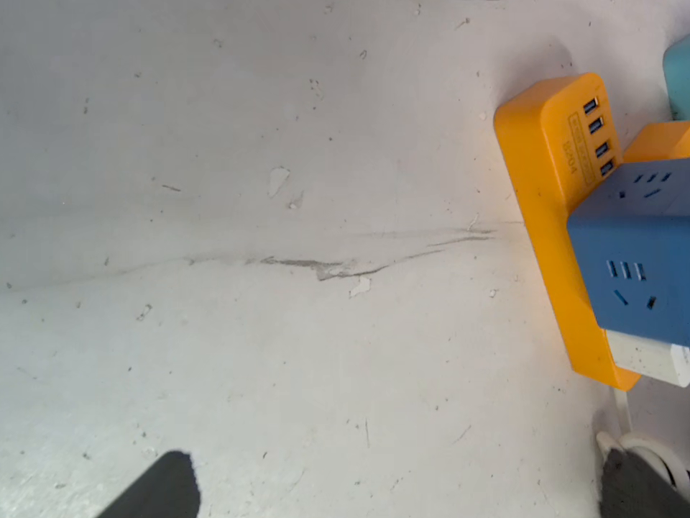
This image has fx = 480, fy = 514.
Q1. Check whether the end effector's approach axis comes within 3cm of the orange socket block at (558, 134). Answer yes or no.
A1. No

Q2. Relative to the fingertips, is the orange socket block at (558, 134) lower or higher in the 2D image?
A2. In the 2D image, the orange socket block at (558, 134) appears higher than the fingertips.

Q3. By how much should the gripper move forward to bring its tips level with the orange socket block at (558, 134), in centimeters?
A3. I'd say 15.2cm.

